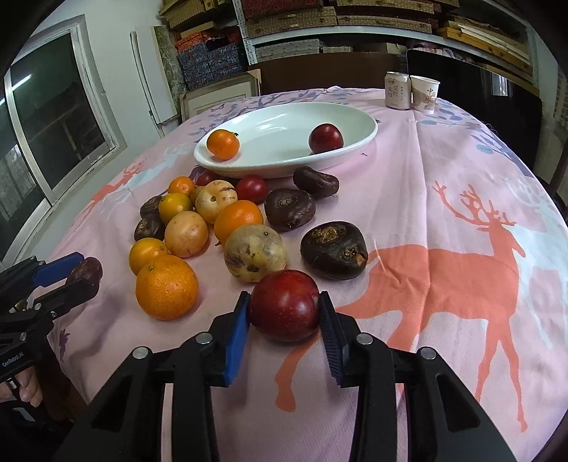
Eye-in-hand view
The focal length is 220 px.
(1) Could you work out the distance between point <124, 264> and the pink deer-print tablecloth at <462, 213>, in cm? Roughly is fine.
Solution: 34 centimeters
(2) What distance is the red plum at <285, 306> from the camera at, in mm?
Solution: 99 millimeters
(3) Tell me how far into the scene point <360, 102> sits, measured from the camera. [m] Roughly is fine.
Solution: 0.43 meters
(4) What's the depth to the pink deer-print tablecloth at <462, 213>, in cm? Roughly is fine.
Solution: 15 centimeters
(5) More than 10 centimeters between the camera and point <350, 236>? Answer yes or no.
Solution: Yes
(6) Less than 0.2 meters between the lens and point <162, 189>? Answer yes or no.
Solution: No
